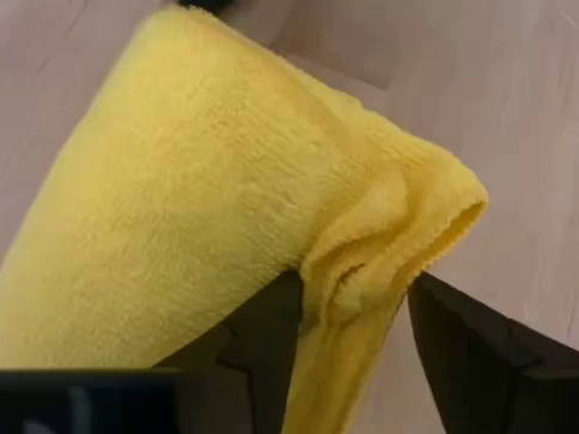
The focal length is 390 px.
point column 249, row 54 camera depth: 101 millimetres.
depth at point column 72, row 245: 101 millimetres.
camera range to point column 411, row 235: 100 millimetres.
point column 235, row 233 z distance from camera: 100 millimetres.
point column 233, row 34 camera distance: 111 millimetres.
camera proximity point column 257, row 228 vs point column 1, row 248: Point column 257, row 228.
